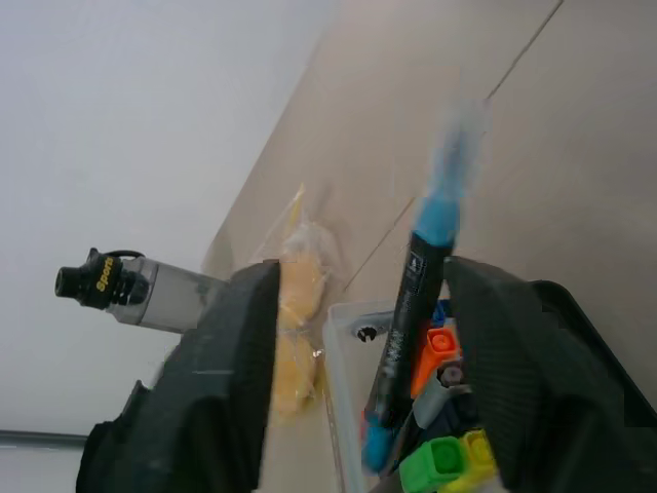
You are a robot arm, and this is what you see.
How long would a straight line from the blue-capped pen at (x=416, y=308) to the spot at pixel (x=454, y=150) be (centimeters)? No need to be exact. 5cm
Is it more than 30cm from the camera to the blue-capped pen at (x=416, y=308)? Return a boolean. False
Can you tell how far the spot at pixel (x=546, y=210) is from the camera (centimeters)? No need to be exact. 18cm
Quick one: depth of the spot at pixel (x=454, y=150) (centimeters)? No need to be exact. 10cm
